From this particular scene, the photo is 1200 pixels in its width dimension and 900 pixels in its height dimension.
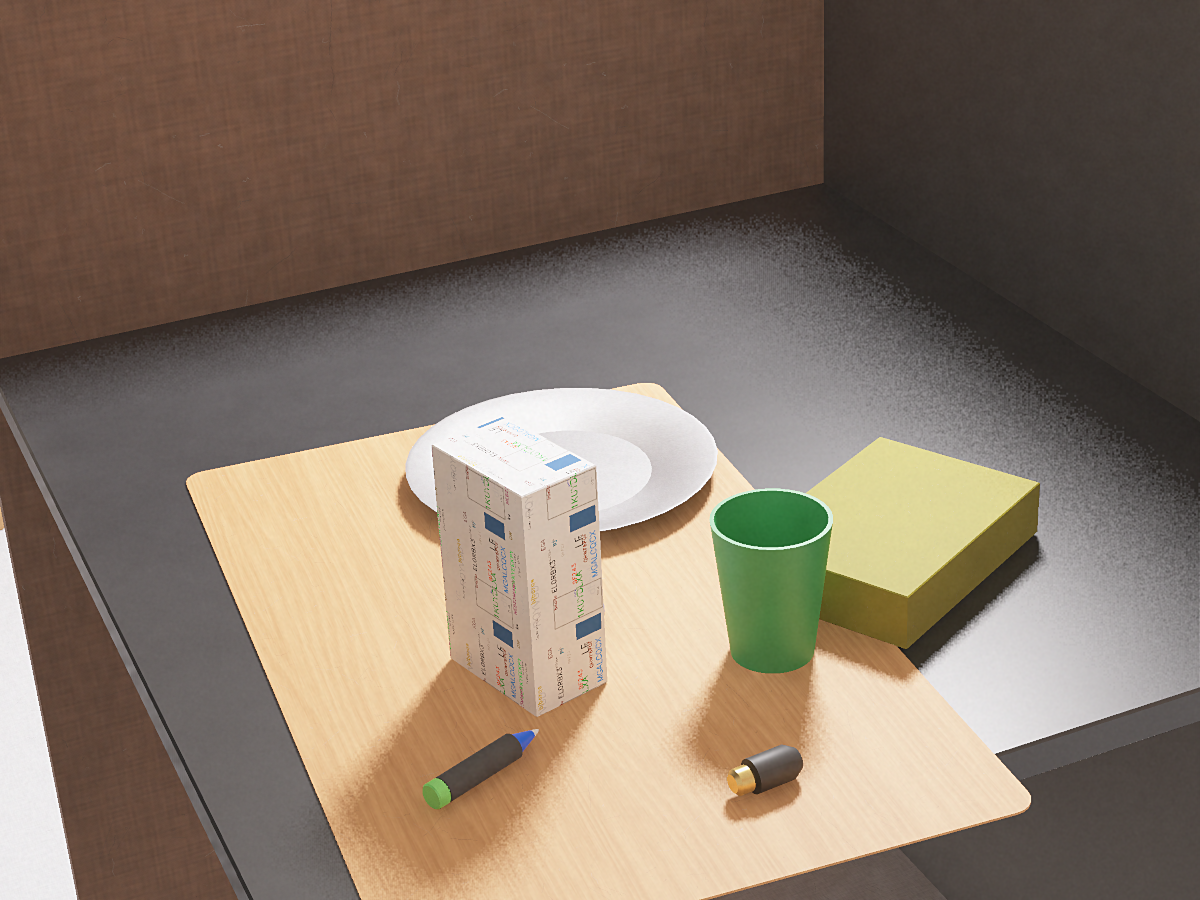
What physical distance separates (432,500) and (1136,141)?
2.107ft

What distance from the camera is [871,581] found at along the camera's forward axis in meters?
1.533

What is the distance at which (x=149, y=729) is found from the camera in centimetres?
225.9

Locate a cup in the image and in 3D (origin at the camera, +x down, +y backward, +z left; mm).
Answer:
(771, 579), at (86, -1469, -113)

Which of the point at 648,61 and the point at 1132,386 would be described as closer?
the point at 1132,386

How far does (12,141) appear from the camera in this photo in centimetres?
195.0

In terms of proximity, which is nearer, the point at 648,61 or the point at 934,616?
the point at 934,616

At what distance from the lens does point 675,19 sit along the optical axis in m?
2.171

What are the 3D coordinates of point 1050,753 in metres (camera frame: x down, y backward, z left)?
(0.197, -1.445, -0.293)

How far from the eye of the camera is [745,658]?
1.517 m

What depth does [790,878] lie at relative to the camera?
2489 mm

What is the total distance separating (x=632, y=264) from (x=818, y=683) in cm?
74.4

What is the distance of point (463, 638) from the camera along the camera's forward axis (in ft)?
5.002

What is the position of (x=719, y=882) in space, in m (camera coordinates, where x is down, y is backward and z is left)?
(0.257, -1.322, -0.071)

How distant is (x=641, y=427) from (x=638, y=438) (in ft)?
0.044

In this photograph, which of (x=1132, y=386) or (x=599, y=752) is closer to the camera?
(x=599, y=752)

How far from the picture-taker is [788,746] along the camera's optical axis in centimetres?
140.2

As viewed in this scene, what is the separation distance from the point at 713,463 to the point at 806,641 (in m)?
0.272
